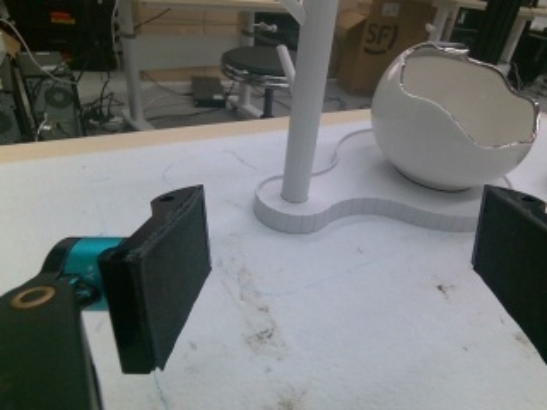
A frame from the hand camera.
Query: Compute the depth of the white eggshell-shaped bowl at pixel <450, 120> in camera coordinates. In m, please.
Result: 0.261 m
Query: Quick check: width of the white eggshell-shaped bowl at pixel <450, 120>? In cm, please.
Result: 12.6 cm
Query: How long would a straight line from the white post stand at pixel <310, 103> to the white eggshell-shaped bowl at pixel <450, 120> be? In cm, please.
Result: 10.2 cm
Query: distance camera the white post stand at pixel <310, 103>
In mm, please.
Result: 236 mm
